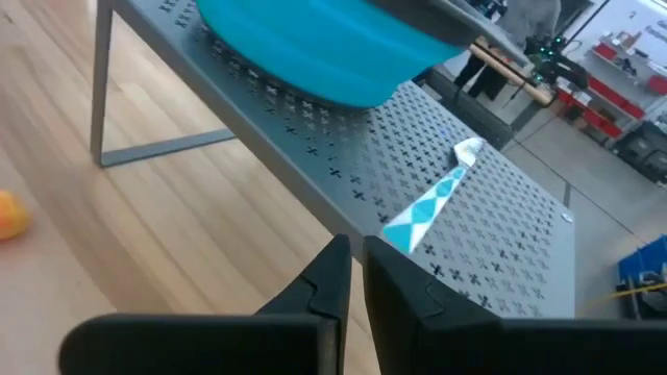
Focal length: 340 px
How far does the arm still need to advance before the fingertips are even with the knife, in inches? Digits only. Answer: 1.4
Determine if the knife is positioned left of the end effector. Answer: Nope.
